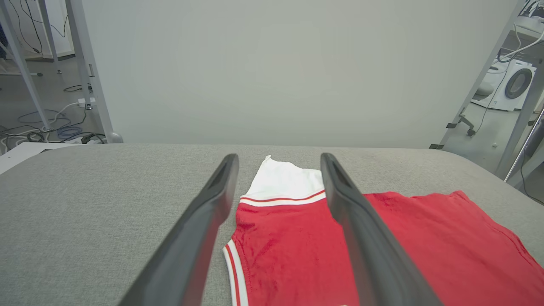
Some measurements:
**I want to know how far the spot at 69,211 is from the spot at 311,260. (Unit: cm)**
32

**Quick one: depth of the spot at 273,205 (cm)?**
30

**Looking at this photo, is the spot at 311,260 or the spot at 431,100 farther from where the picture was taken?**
spot at 431,100

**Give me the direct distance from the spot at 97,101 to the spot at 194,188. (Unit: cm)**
53

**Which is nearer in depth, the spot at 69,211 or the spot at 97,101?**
spot at 69,211

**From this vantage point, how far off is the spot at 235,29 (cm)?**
54

